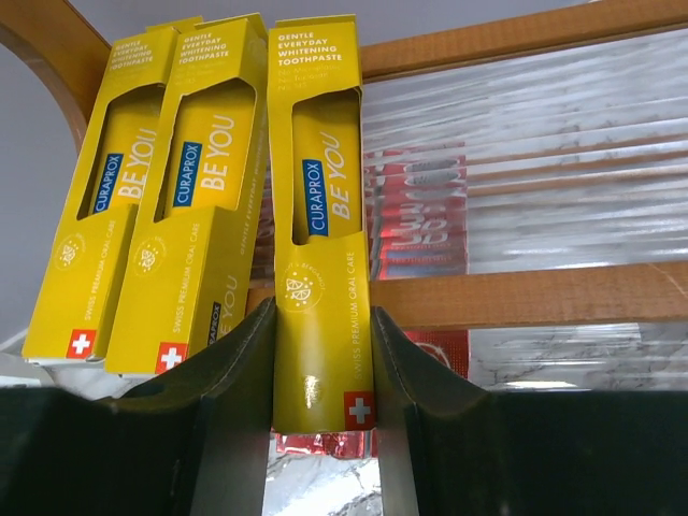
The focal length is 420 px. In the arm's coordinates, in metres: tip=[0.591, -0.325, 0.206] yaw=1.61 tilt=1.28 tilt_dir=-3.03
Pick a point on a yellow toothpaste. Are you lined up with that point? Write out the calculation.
Yellow toothpaste: pixel (211, 140)
Where the gripper would land if lowered vertically: (328, 316)
Error right in the picture ≈ -0.052 m
Error up in the picture ≈ 0.079 m
Picture right, in the arm's axes = (cos(yaw), sin(yaw)) = (cos(1.61), sin(1.61)) = (-0.039, 0.999)
Picture up, in the arm's axes = (-sin(yaw), cos(yaw)) = (-0.999, -0.039)
Move = error right · picture right + error up · picture up = -0.052 · (-0.039, 0.999) + 0.079 · (-0.999, -0.039) = (-0.077, -0.055) m
Target = tip + move = (0.591, -0.325) + (-0.077, -0.055) = (0.514, -0.380) m
Distance to move = √((-0.077)² + (-0.055)²) = 0.095 m
Lined up (within 0.02 m)? 0.095 ≥ 0.02, so no
